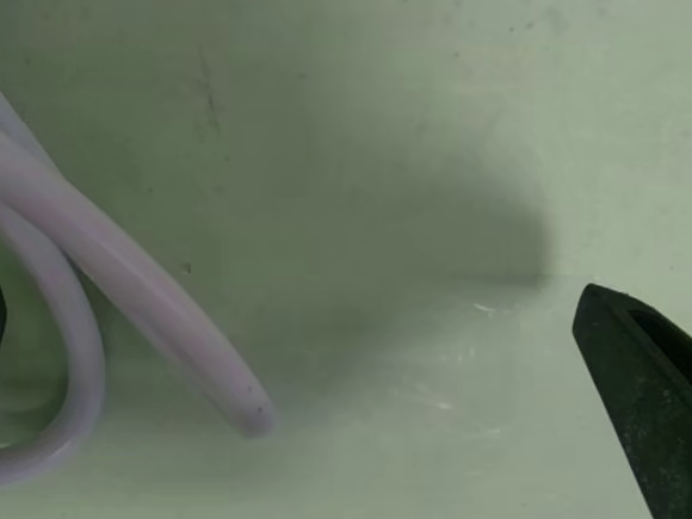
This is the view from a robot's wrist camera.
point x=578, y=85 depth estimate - 136 mm
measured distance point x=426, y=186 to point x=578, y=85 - 29 mm
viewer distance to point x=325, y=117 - 127 mm
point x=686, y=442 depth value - 98 mm
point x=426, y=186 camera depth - 134 mm
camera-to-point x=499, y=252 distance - 141 mm
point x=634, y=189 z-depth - 143 mm
